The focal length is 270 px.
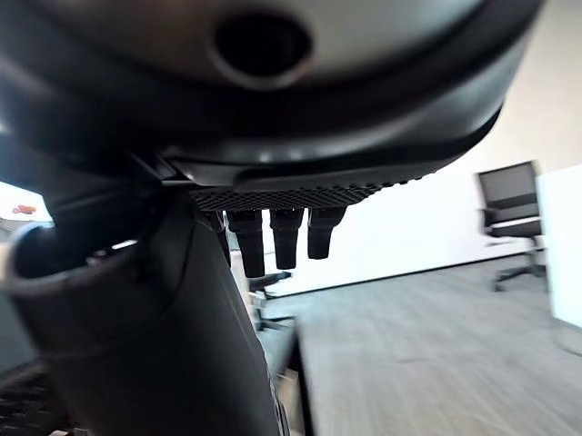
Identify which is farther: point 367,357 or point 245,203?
point 367,357

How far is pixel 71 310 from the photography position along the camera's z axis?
0.051 m

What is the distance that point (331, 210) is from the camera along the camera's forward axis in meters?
0.134

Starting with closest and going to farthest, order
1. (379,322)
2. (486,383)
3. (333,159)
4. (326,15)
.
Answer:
(326,15) < (333,159) < (486,383) < (379,322)

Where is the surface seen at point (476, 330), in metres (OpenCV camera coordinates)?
(0.930, 0.511, 1.370)

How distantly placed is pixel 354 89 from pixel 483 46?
0.023 meters

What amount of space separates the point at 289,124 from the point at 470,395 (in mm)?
1220

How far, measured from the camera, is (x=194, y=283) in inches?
2.38

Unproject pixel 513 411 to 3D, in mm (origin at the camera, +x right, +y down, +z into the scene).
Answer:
(674, 555, 815)

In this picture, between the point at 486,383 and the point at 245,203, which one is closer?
the point at 245,203

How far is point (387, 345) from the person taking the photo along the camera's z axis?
55.22 inches

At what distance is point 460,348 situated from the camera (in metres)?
1.240

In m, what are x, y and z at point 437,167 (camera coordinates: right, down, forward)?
(0.037, -0.015, 0.069)

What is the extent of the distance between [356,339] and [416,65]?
1.654m

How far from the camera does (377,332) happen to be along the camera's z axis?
1.566 m

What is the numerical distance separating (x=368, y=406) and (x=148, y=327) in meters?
1.162

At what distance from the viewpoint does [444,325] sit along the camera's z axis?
1.492 meters

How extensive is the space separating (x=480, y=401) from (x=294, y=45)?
121.2 centimetres

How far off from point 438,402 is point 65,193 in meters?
1.195

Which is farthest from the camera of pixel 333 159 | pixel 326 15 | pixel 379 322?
pixel 379 322

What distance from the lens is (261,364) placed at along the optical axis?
3.19 inches

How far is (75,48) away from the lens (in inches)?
1.60

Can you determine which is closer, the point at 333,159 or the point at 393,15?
the point at 393,15
